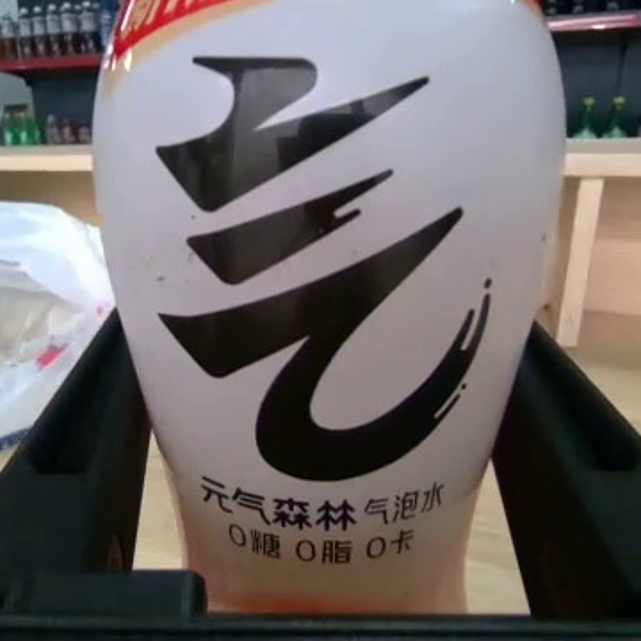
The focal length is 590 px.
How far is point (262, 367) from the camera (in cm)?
7.5
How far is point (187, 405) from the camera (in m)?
0.082
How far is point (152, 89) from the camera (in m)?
0.068
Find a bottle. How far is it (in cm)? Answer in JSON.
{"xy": [328, 314], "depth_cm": 7.1}
